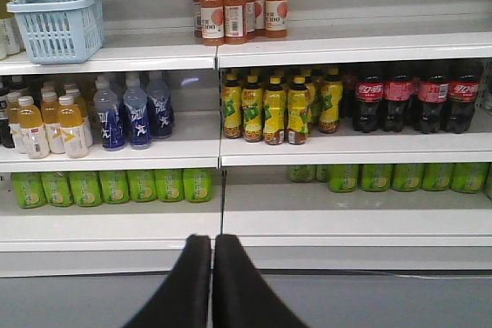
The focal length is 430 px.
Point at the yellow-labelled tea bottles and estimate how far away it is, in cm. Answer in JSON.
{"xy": [279, 107], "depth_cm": 126.0}
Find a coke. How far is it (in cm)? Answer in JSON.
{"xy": [432, 94], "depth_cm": 127.4}
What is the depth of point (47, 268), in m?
1.44
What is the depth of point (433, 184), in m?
1.49
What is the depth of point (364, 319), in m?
1.23
